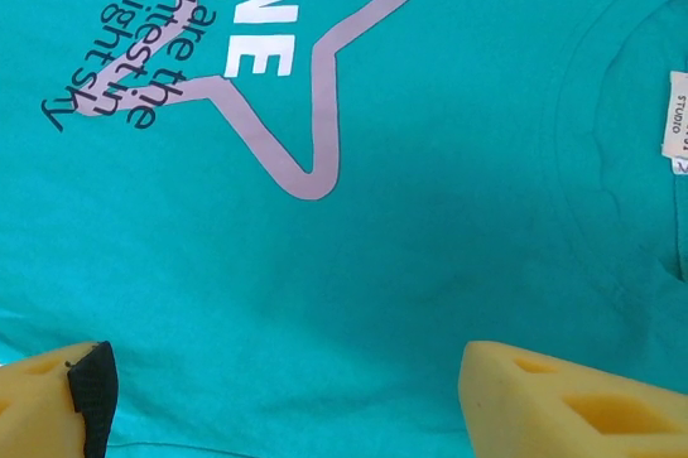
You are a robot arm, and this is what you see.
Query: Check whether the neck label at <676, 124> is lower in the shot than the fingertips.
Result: No.
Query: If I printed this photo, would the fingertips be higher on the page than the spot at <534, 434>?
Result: Yes.
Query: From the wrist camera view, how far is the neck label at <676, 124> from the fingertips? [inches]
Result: 7.7 inches in a straight line.
